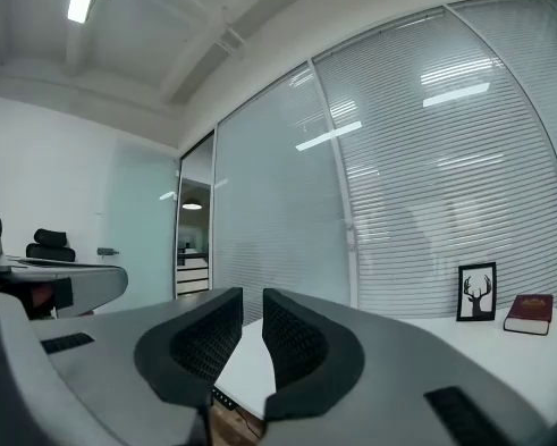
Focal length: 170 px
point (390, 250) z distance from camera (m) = 0.675
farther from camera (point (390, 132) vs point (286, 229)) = point (286, 229)
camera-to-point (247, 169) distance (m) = 1.184
